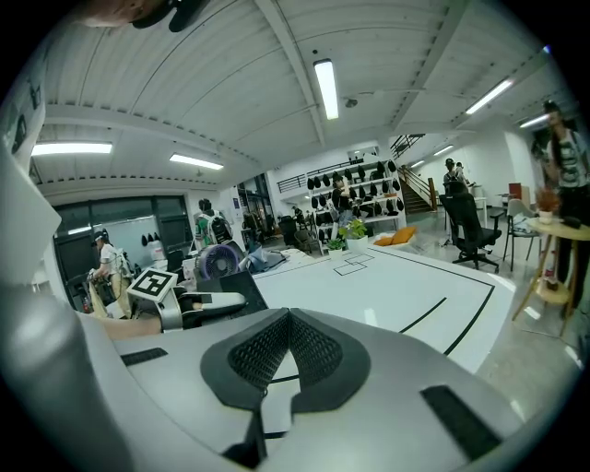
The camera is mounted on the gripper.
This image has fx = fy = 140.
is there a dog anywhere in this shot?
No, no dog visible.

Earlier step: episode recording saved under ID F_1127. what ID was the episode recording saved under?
It was saved under F_1127.

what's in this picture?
A wide-angle gripper view of a white-topped table with black lines, potted plants at its far edge, and people, chairs, shelves and a staircase in the large room behind.

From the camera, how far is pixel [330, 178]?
roughly 2.85 m

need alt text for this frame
Fisheye view from a gripper over a white table with black line markings in a busy workshop.

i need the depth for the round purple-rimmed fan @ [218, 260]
roughly 0.49 m

